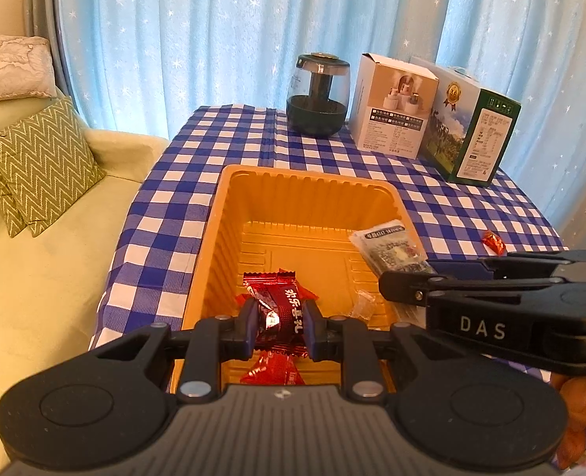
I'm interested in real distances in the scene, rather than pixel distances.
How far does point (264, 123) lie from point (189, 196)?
11.70 inches

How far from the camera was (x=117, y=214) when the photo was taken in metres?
0.82

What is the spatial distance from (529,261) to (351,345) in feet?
0.45

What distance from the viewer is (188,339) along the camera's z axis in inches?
3.54

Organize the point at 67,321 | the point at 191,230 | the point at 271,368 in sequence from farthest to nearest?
the point at 67,321, the point at 191,230, the point at 271,368

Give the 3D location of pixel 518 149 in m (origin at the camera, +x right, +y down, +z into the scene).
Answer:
(0.753, -0.287, 0.733)

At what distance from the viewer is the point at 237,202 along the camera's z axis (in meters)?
0.33

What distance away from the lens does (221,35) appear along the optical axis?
28.22 inches

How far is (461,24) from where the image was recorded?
56.2cm

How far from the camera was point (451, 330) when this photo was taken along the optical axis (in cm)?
10.6

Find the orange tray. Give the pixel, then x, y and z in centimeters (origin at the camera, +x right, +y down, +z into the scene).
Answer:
(227,204), at (-6.7, -3.4, 29.4)

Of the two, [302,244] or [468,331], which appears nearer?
[468,331]

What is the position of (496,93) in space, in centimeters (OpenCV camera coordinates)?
(36.9, -25.7, 38.7)

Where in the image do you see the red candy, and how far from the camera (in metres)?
[280,311], 0.146 metres

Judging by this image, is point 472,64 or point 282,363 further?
point 472,64

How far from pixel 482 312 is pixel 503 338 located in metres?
0.01

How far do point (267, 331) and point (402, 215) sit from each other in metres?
0.24

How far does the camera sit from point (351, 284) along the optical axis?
1.050 ft

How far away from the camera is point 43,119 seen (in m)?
0.67
